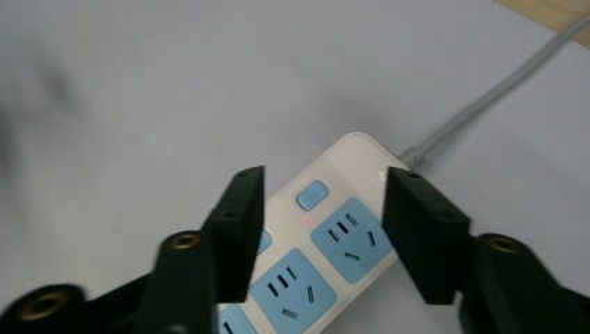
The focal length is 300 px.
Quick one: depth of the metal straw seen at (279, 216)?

No metal straw in view, so I can't say.

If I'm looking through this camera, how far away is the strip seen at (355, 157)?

Approximately 7.0 inches.

